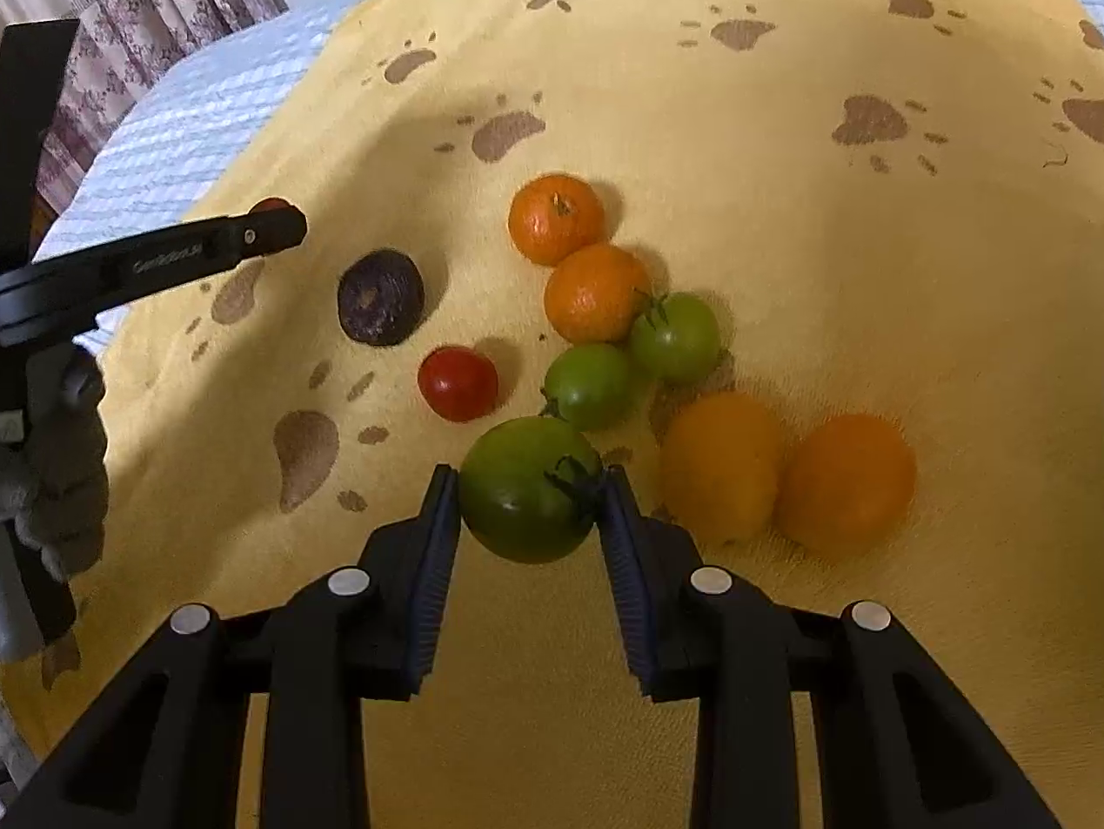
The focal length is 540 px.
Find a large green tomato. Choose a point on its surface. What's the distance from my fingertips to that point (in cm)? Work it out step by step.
Where the fingertips would meet: at (529, 495), depth ≈ 12.9 cm
Large green tomato: at (529, 488), depth ≈ 10.6 cm
Forward = object depth − fingertip depth = 10.6 − 12.9 = -2.3 cm
Right of the fingertips ≈ 0.0 cm
Down from the fingertips ≈ -0.8 cm
Straight-line distance = √(forward² + right² + down²) = √((-2.3)² + 0.0² + (-0.8)²) = 2.4 cm
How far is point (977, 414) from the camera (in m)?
0.122
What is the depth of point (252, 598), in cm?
17.4
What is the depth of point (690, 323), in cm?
15.9
